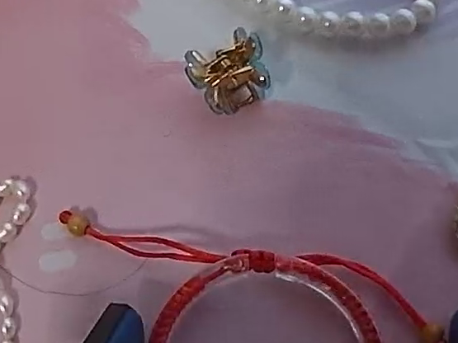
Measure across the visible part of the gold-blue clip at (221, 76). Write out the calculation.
Real size ≈ 1.9 cm
Edge pixels: (197, 88), (262, 58)
Apparent size = √((262 − 197)² + (88 − 58)²) = 72 px
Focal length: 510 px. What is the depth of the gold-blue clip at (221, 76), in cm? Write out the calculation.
Depth = focal length × real size / apparent size = 510 × 1.9 / 72 = 13.5 cm
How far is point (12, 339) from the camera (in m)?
0.12
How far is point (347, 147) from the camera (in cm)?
13.7
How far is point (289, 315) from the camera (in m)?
0.12
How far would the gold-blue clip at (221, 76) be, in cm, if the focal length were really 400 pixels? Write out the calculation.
Depth = focal length × real size / apparent size = 400 × 1.9 / 72 = 10.6 cm
